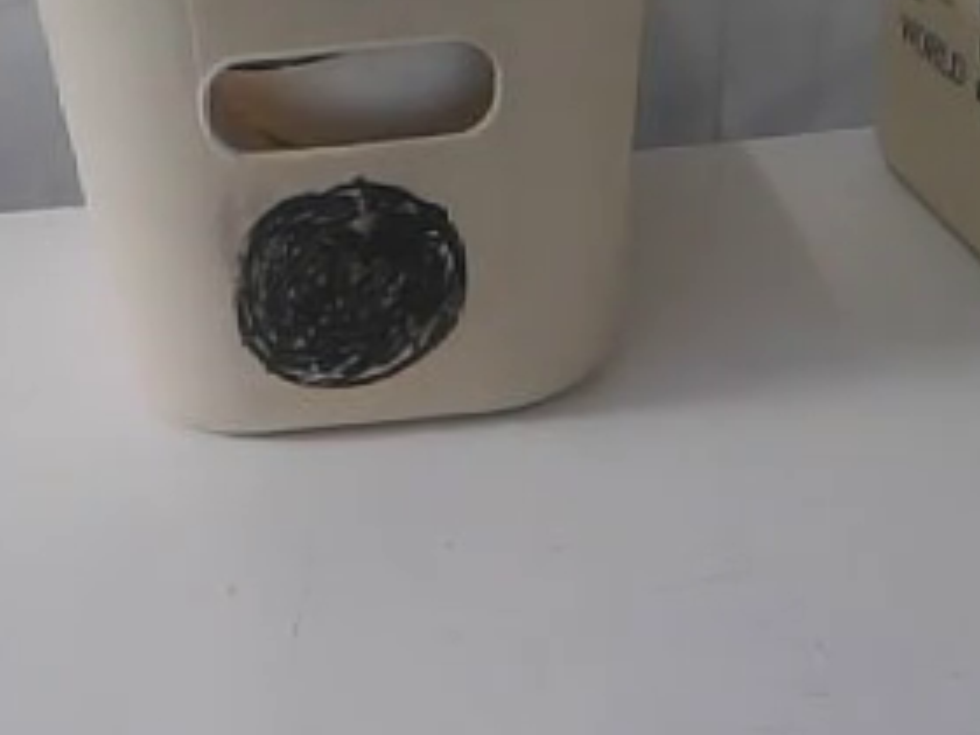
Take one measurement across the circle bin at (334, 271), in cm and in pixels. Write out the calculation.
Actual size ≈ 15.3 cm
Edge pixels: (75, 143), (628, 143)
Size in the image = 628 - 75 = 553 px
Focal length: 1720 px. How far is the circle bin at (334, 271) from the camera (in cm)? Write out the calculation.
Depth = focal length × actual size / size in the image = 1720 × 15.3 / 553 = 47.6 cm
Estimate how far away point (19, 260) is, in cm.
67.0
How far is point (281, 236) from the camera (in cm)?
47.9
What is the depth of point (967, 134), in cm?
56.1
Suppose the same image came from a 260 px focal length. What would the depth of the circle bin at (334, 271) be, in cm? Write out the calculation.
Depth = focal length × actual size / size in the image = 260 × 15.3 / 553 = 7.2 cm
